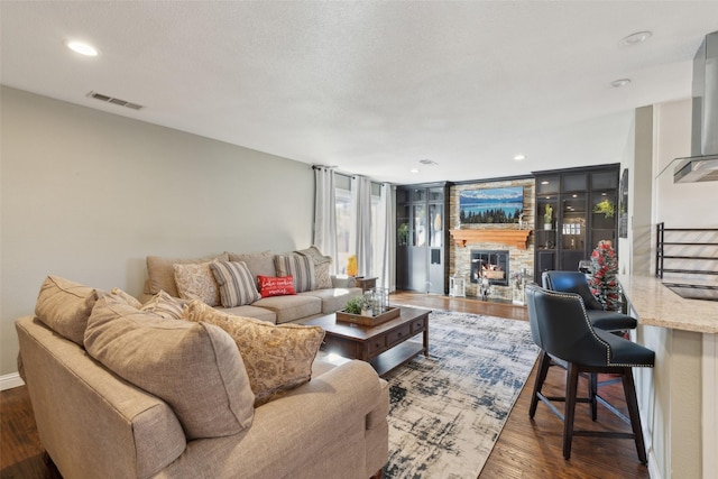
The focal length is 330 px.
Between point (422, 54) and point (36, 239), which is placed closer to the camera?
point (422, 54)

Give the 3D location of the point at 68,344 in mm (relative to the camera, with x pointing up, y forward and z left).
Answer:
(-437, 1367, 1203)

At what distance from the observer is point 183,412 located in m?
0.96

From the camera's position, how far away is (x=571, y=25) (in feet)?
5.96

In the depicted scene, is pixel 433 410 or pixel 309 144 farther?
pixel 309 144

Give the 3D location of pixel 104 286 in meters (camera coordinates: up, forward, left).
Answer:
(-0.46, 3.20, 2.46)

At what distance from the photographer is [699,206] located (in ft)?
8.91

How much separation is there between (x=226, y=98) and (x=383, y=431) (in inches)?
109

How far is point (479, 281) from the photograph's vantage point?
681 cm

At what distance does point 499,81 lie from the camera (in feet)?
8.13

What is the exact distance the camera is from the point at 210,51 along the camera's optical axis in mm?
2100

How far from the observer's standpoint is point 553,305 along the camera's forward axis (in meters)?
1.92

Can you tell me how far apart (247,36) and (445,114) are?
1.93 meters

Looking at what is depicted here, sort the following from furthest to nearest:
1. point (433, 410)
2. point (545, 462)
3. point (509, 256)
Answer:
point (509, 256) → point (433, 410) → point (545, 462)

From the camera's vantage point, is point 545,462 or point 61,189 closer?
point 545,462

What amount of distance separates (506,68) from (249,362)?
7.97 ft

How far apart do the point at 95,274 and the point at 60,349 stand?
223 centimetres

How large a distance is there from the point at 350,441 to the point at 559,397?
6.42 feet

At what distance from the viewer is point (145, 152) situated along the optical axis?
11.4 ft

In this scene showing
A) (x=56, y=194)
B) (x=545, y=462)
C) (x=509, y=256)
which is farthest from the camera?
(x=509, y=256)

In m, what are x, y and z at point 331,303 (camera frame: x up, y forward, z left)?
(-0.83, 4.26, 0.35)

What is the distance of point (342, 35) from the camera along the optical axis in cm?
192

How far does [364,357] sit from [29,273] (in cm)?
290
